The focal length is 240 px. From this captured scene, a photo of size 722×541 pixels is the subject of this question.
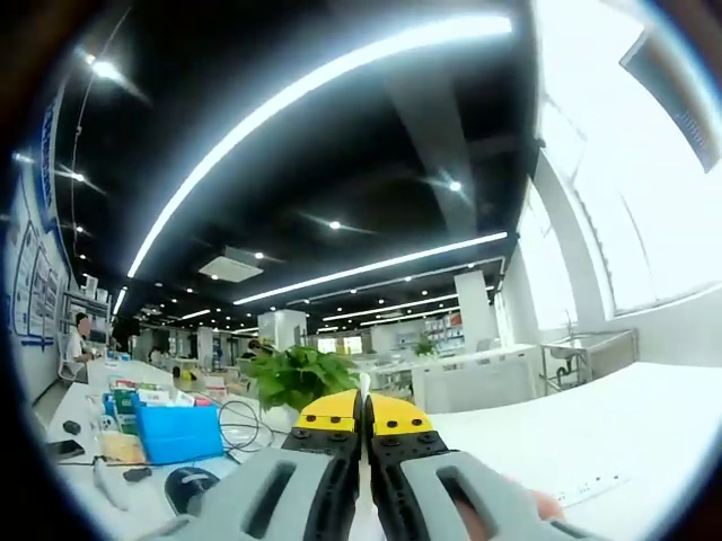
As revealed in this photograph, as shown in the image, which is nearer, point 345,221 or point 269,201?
point 269,201

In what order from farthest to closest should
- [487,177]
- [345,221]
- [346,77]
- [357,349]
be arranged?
[357,349], [345,221], [487,177], [346,77]

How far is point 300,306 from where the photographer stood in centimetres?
473.6

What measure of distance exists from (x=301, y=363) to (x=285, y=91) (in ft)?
5.38

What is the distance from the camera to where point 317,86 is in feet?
3.83

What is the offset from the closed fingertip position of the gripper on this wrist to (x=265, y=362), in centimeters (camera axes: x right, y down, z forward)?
(-32.6, 18.6, 48.4)

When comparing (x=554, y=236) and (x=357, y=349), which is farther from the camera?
(x=357, y=349)

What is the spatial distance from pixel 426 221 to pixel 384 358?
260.6 centimetres

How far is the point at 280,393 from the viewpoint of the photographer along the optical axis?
575 mm

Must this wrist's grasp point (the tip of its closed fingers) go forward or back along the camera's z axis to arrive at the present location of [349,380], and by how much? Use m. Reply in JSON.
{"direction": "forward", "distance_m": 0.528}

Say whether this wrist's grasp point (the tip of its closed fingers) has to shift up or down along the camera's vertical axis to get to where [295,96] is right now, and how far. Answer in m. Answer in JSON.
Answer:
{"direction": "up", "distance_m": 1.298}

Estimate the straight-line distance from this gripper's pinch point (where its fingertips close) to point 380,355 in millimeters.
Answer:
4426

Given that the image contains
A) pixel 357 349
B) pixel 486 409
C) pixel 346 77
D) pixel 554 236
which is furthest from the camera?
pixel 357 349

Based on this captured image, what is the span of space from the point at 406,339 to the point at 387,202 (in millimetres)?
2742

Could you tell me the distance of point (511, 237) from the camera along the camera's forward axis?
3.84 metres

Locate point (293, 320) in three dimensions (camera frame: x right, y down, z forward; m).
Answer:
(-1.617, 0.837, 4.561)

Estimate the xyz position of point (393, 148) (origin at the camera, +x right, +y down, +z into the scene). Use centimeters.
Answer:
(18.4, -131.1, 214.3)

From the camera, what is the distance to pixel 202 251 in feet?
10.76

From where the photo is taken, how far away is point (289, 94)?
3.882 ft

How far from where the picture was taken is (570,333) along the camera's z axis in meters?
1.79

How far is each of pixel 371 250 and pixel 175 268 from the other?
12.989 ft

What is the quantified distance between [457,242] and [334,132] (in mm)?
2609

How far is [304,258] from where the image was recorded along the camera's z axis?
3939mm

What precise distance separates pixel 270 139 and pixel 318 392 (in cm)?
221.9

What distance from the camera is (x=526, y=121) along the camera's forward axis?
64.95 inches

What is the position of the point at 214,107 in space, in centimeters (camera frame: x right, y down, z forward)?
(-135.4, -145.4, 128.3)

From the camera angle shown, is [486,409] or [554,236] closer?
[486,409]
